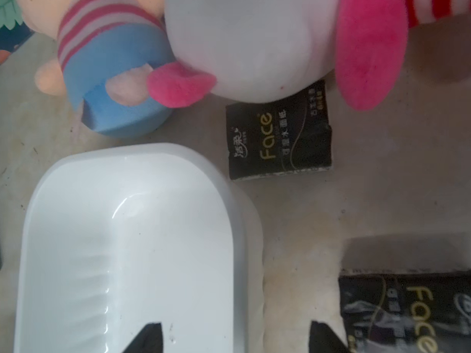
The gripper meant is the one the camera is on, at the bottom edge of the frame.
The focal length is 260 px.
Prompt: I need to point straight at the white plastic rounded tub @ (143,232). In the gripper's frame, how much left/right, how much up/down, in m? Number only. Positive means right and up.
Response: -0.068, -0.035

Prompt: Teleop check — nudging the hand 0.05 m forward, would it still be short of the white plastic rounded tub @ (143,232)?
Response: yes

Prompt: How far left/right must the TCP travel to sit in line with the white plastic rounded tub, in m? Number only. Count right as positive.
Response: -0.068

